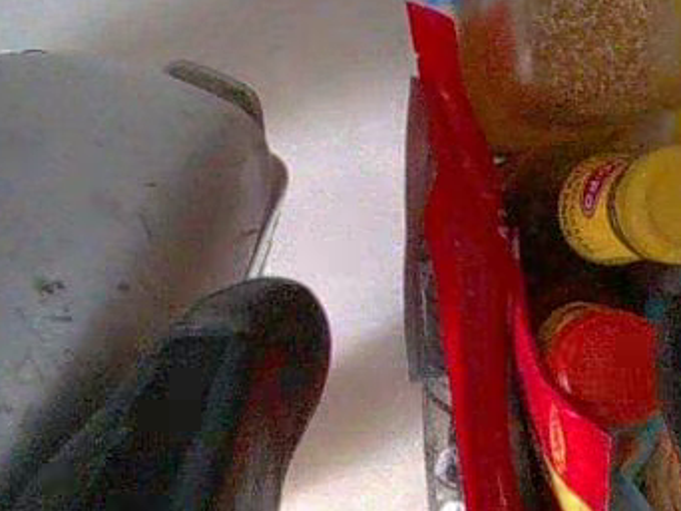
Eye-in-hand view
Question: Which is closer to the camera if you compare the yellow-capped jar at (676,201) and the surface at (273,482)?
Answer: The surface at (273,482)

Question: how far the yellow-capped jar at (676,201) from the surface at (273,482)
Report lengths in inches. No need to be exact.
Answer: 4 in

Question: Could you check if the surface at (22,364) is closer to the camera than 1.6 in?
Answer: No

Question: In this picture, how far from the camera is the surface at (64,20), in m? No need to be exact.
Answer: 0.51 m

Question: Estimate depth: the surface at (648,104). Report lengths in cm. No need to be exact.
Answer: 18 cm

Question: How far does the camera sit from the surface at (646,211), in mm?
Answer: 144 mm

